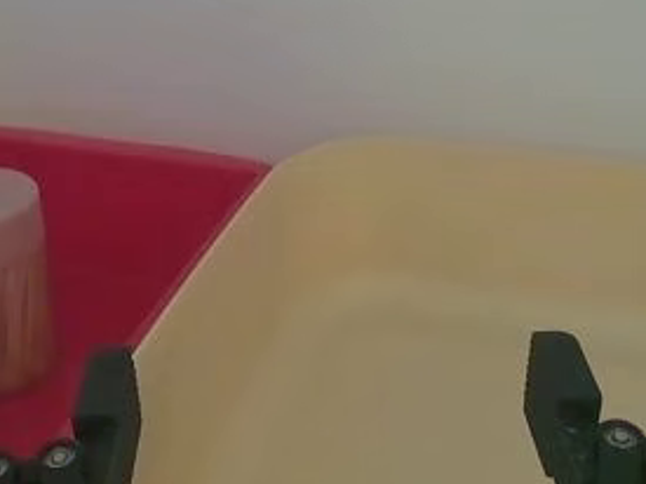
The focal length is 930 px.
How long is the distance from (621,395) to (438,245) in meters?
0.100

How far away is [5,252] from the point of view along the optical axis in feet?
1.113

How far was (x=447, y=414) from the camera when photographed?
37.3 cm

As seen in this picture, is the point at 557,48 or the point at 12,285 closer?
the point at 12,285

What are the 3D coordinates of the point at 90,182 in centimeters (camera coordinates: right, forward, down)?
(-10.7, 41.9, -2.8)

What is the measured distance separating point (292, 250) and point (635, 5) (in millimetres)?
173

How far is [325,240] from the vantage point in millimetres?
419

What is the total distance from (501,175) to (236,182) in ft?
0.374

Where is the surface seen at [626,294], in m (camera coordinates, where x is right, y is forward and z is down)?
(0.131, 0.407, 0.023)

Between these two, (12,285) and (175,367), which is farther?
(12,285)

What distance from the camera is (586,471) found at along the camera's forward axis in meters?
0.151

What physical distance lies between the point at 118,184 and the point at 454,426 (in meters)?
0.181

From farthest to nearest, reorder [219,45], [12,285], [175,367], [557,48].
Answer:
[219,45]
[557,48]
[12,285]
[175,367]

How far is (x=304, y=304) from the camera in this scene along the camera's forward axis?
1.370ft

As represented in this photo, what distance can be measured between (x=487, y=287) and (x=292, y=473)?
131 mm

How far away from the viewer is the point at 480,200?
40.3 cm

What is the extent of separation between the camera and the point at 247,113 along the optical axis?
0.438 m

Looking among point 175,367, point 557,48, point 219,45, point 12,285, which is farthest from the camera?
point 219,45

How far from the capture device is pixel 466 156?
39.4 cm

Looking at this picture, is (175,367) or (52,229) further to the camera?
(52,229)

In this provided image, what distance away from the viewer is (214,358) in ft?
1.110

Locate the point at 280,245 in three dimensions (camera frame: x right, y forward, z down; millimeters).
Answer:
(-18, 397, 1)

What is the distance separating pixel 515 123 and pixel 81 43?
21.0 cm
